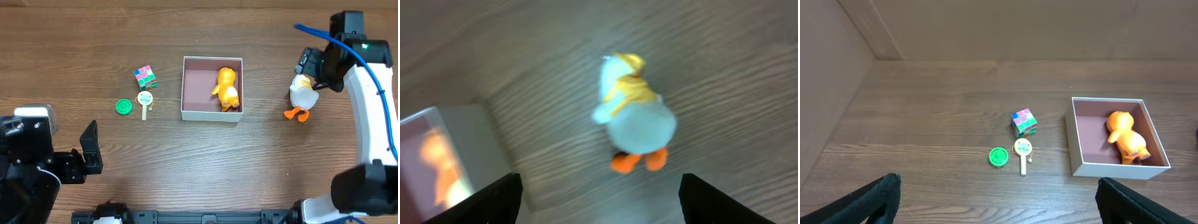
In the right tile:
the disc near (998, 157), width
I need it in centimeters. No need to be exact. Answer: That'd be about 5 cm.
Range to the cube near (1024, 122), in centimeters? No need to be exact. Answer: Around 56 cm.
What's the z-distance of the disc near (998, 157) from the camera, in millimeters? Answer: The disc near (998, 157) sits about 539 mm away.
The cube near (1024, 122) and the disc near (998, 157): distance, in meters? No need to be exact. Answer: Close to 0.12 m.
